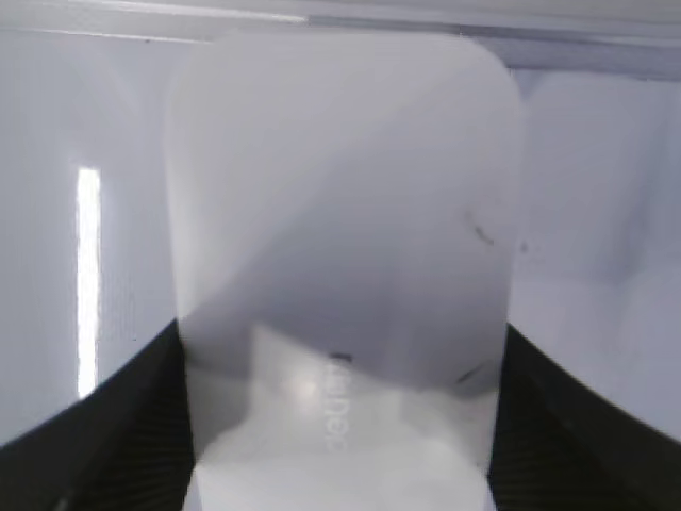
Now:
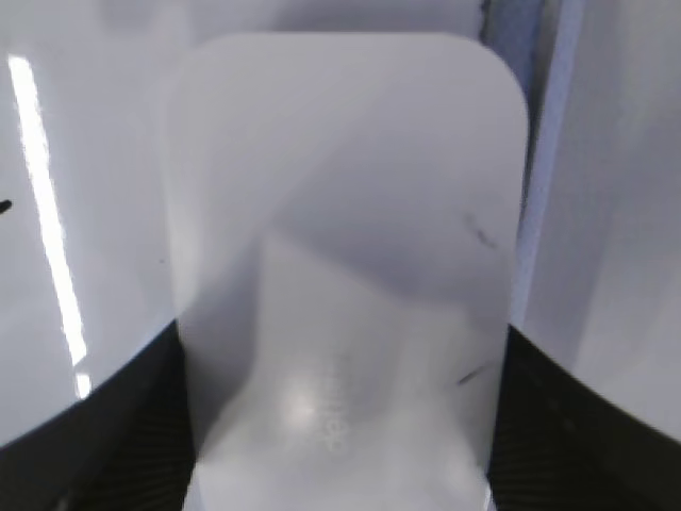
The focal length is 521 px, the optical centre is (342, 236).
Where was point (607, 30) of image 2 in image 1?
out of view
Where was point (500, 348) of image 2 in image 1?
on the gripper
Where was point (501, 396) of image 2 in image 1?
on the gripper
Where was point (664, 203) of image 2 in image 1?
out of view
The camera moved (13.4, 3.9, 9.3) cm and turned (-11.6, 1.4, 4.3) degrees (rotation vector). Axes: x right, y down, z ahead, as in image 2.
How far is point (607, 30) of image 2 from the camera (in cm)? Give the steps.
Same point in image 1: out of view, so can't triangulate
Estimated depth ≈ 10.3 cm
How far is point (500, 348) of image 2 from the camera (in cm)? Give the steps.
Same point in image 1: it moves with the camera, so can't triangulate
Estimated depth ≈ 9.5 cm
